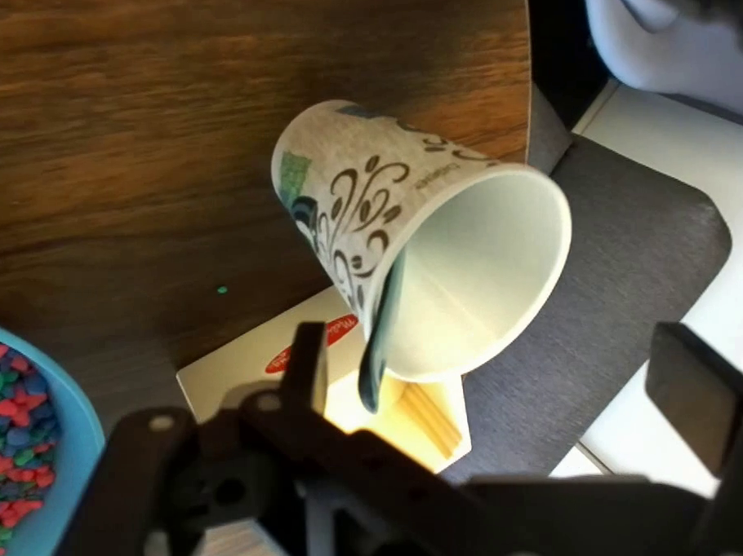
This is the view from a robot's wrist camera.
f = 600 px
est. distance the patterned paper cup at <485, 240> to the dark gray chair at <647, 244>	114 centimetres.
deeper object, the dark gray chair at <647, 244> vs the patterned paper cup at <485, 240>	The dark gray chair.
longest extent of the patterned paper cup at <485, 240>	11 centimetres.
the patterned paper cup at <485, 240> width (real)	7 centimetres.
